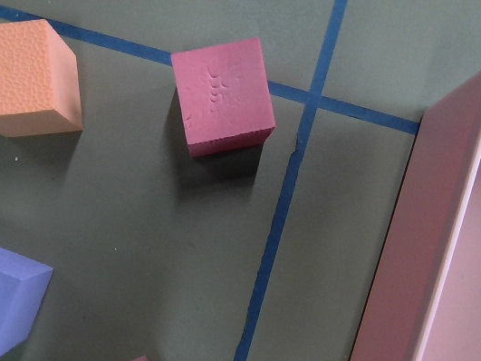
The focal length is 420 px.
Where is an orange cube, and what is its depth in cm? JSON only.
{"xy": [19, 81], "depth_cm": 27.4}
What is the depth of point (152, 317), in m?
0.333
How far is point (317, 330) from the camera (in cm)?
33.4
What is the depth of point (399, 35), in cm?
33.6
